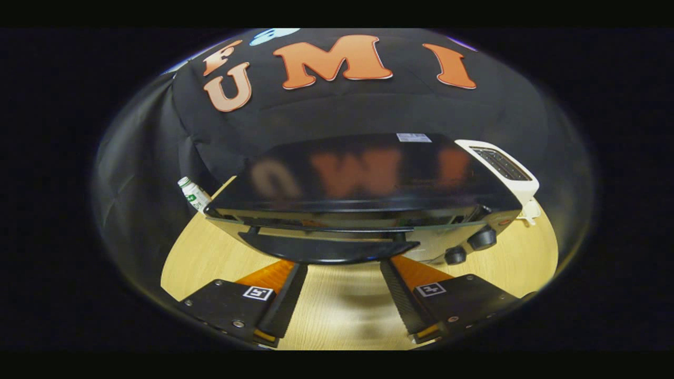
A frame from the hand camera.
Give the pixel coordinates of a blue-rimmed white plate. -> The camera can't see the blue-rimmed white plate from here.
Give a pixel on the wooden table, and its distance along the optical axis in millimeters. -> [342, 305], 224 mm
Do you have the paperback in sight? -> No.
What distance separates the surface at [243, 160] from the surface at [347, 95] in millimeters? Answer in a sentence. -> A string stretched from the surface at [243, 160] to the surface at [347, 95] would measure 649 mm.
